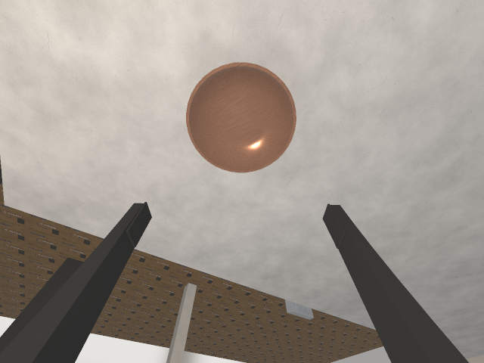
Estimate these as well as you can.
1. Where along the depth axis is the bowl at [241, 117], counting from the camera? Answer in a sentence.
The bowl at [241, 117] appears at a camera distance of 22.6 centimetres.
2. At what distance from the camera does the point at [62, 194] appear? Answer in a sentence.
The image puts the point at [62, 194] at a depth of 29.8 centimetres.
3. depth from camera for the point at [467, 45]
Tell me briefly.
The point at [467, 45] sits 19.0 centimetres from the camera.
